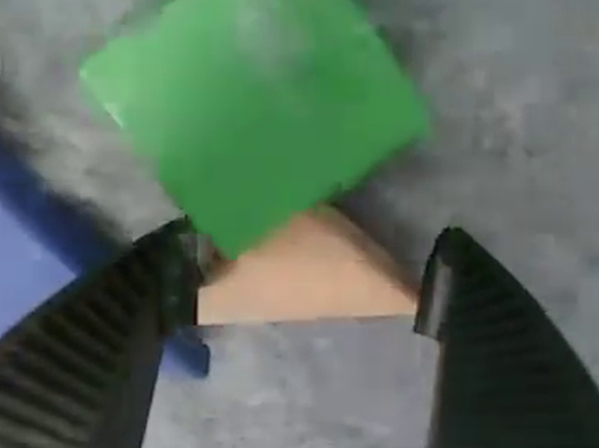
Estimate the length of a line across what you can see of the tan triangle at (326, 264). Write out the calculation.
Actual size ≈ 2.8 cm
Edges: (216, 269), (394, 261)
Apparent size = √((394 − 216)² + (269 − 261)²) = 178 px
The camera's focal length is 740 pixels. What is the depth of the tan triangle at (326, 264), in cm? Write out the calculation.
Depth = focal length × actual size ÷ apparent size = 740 × 2.8 ÷ 178 = 11.6 cm
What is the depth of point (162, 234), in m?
0.114
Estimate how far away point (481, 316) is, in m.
0.099
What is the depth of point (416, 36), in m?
0.105
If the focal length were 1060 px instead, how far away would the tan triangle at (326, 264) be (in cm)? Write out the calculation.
Depth = focal length × actual size ÷ apparent size = 1060 × 2.8 ÷ 178 = 16.7 cm
